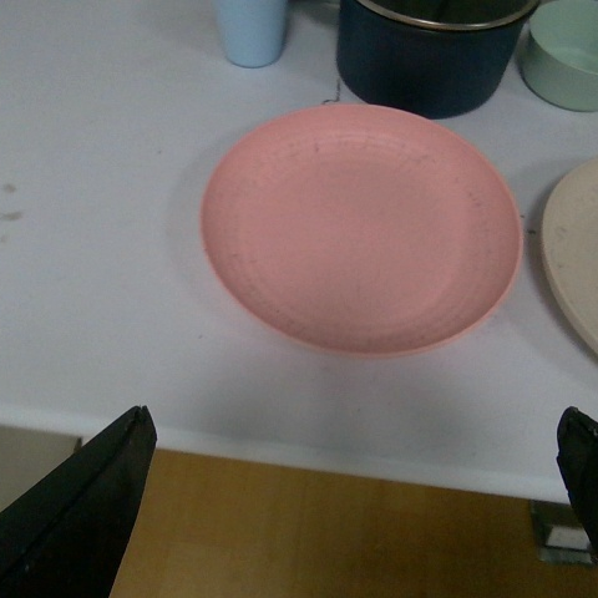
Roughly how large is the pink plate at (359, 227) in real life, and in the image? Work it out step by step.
Physical span ~ 22.1 cm
Opposite edges: (203, 205), (520, 254)
Span in pixels = sqrt((520 - 203)**2 + (254 - 205)**2) = 321 px
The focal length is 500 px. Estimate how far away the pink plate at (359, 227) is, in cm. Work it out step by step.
Depth = focal length * physical span / span in pixels = 500 * 22.1 / 321 = 34.4 cm
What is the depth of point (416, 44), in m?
0.386
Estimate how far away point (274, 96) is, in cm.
46.4
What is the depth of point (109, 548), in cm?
8.3
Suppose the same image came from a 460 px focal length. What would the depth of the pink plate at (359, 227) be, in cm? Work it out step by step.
Depth = focal length * physical span / span in pixels = 460 * 22.1 / 321 = 31.7 cm
